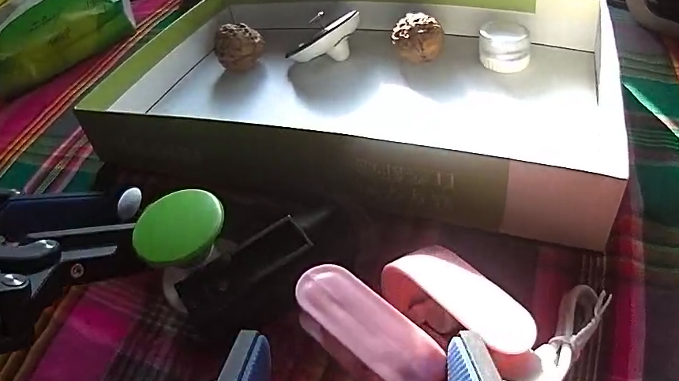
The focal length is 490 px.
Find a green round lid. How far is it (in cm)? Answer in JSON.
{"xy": [175, 231], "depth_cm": 15.0}
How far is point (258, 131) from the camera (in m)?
0.17
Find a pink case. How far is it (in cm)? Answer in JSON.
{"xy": [386, 352], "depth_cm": 12.1}
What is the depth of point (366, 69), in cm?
25.1
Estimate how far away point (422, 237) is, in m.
0.17
